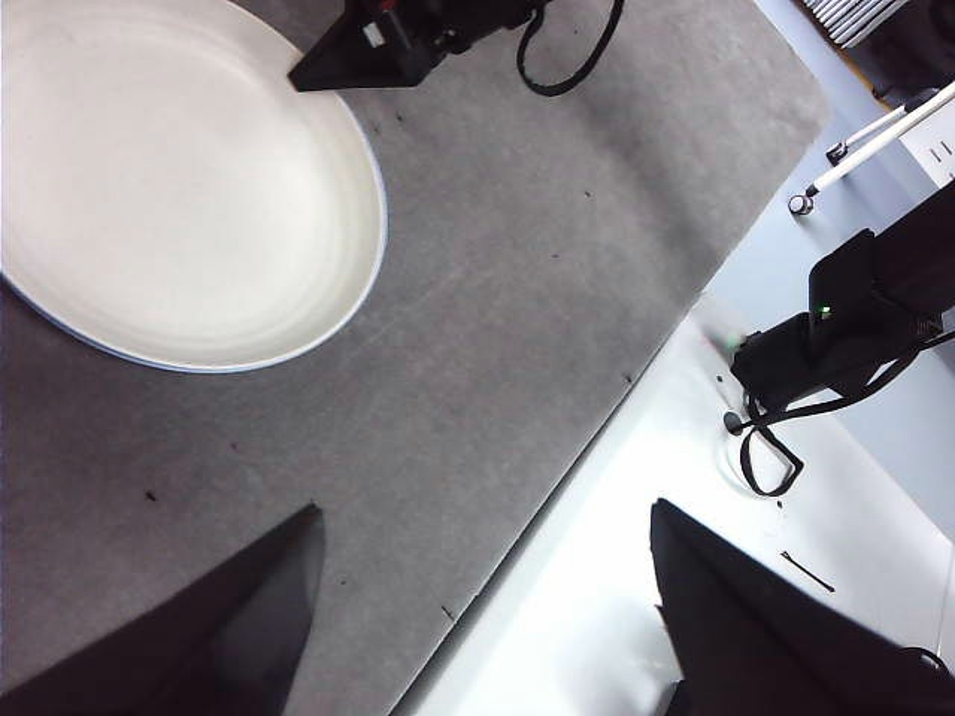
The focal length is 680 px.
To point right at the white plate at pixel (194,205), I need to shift 159 mm left and 21 mm up.
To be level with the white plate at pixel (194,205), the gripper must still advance 266 mm.
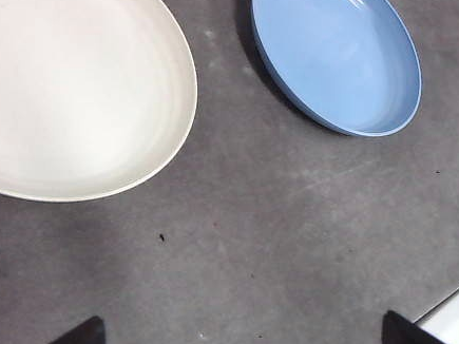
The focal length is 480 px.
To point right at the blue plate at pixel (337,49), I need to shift 91 mm right and 56 mm up.
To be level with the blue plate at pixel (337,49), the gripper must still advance 403 mm.
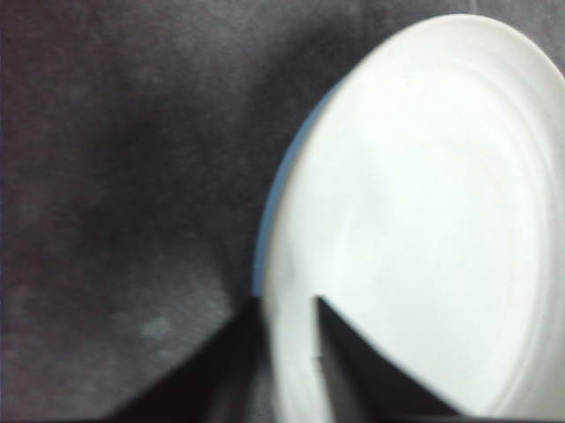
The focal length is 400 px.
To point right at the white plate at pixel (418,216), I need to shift 54 mm right and 9 mm up.
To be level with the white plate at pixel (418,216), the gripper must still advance 54 mm.
